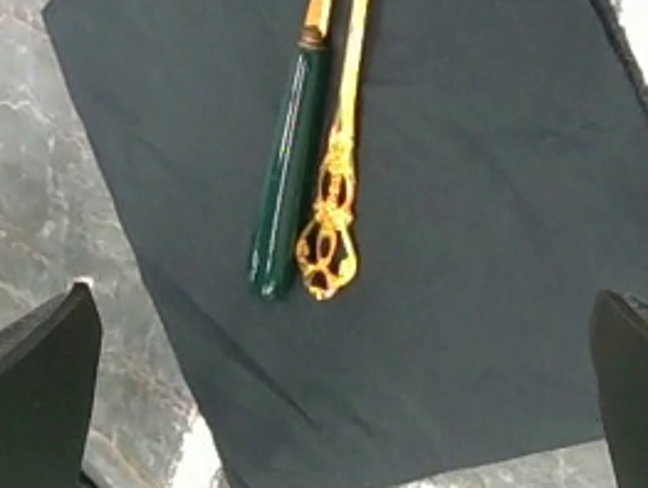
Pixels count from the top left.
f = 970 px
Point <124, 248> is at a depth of 14 in.
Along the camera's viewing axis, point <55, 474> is 5 in out.
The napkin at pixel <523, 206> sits 10 in from the camera.
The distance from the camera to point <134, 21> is 13 in.
